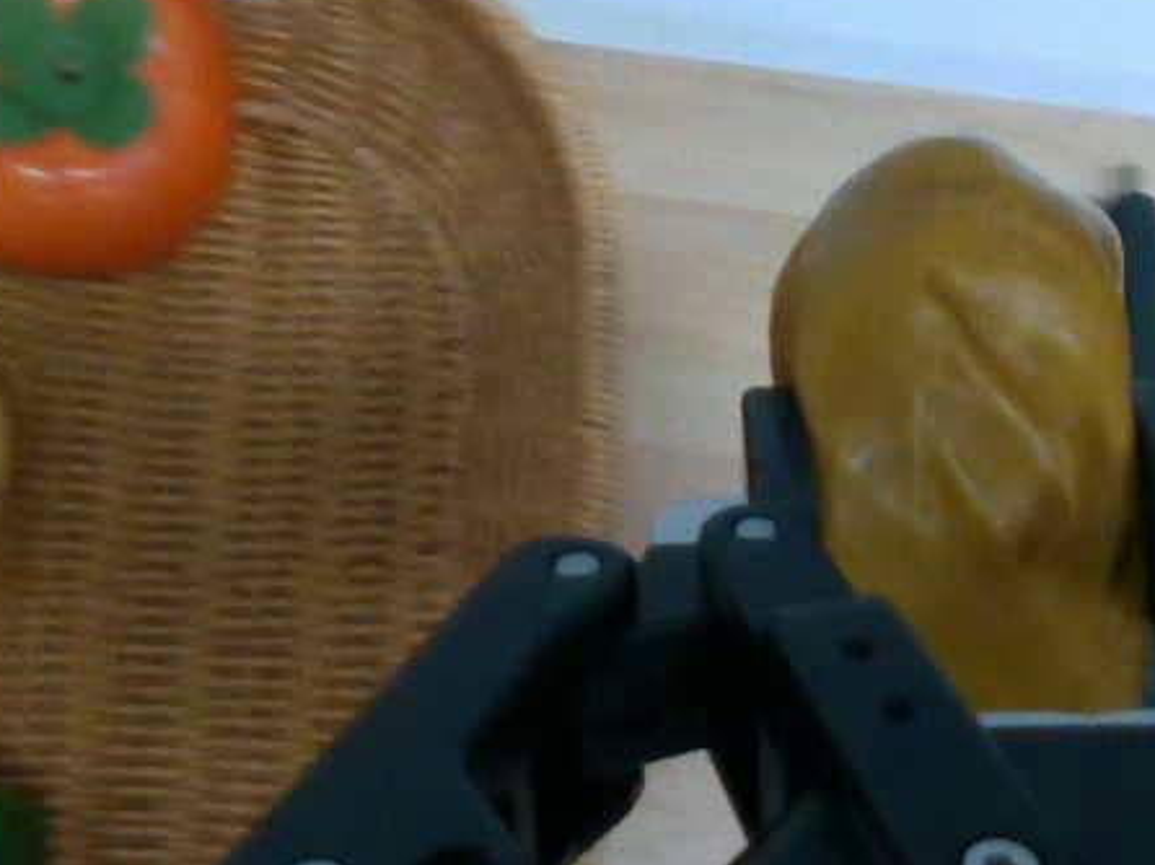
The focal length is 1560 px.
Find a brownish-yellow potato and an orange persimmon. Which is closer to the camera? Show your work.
Brownish-yellow potato: at (967, 423), depth ≈ 17.5 cm
Orange persimmon: at (60, 99), depth ≈ 38.9 cm
Compare the depths: 17.5 < 38.9
Answer: brownish-yellow potato
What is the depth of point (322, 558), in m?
0.423
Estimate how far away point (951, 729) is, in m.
0.106
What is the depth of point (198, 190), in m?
0.406
